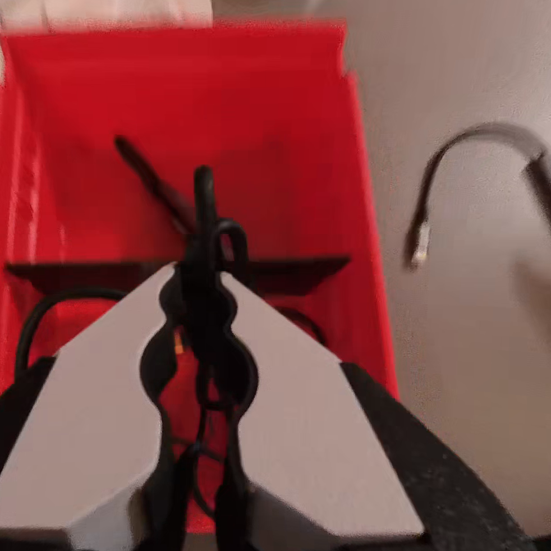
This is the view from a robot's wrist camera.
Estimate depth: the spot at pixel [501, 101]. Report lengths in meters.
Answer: 0.443 meters.
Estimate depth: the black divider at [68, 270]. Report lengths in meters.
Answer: 0.242 meters.
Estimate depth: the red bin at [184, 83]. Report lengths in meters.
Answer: 0.319 meters.
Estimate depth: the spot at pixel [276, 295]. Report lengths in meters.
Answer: 0.336 meters.
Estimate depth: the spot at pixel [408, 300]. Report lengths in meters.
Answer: 0.366 meters.
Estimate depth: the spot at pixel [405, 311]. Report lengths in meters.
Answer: 0.362 meters.
